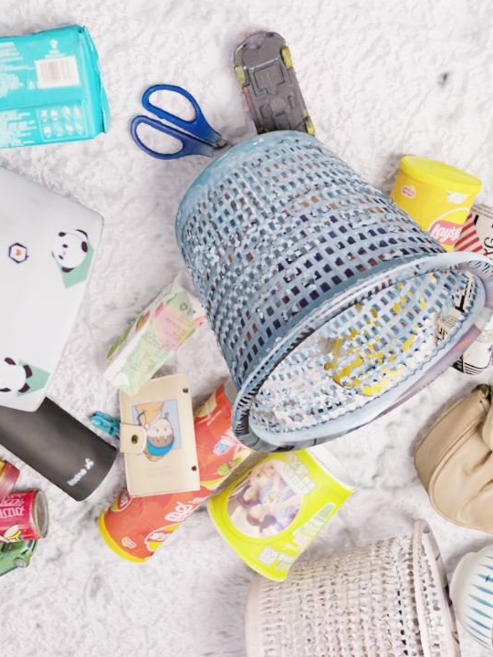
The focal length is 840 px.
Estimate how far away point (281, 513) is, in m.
0.797
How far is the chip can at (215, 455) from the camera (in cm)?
86.1
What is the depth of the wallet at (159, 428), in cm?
83.0
